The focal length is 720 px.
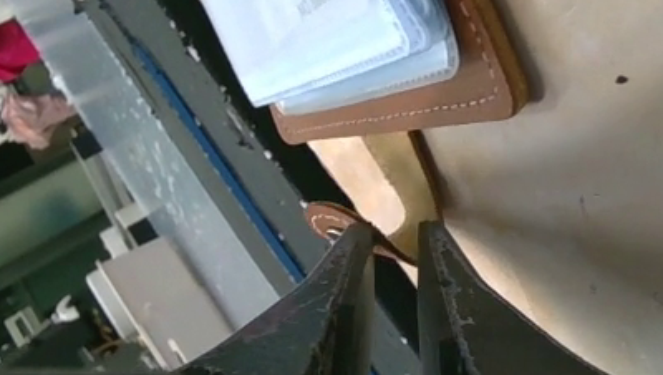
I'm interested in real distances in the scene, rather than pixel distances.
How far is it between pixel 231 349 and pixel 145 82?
0.285m

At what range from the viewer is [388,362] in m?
0.263

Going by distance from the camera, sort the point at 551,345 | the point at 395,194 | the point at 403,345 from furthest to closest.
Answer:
the point at 403,345 → the point at 395,194 → the point at 551,345

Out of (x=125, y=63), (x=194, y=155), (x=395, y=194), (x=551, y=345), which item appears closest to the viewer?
(x=551, y=345)

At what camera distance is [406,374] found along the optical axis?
25.2 cm

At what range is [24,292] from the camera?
19.107 feet

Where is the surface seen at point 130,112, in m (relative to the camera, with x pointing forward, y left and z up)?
(0.457, 0.123, 0.047)

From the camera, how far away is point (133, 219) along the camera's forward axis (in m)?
0.806

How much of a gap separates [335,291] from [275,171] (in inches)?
6.14

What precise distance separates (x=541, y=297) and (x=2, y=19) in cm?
92.2

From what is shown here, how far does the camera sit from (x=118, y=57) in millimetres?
384

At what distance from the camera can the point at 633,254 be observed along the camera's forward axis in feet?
0.342

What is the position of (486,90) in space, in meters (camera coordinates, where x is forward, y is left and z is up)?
(0.106, -0.023, 0.015)

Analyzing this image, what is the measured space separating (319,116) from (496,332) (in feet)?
0.291

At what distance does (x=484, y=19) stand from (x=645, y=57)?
0.082ft

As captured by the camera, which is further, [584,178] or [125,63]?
[125,63]

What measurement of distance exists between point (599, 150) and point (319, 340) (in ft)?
0.153

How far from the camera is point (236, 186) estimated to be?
31.6 centimetres

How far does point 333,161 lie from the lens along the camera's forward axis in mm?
193

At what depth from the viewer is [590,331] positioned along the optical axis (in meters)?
0.128

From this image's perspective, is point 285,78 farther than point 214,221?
No

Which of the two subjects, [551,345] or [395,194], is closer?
[551,345]

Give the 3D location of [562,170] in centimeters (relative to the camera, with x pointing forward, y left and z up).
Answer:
(10.8, -3.6, 0.3)
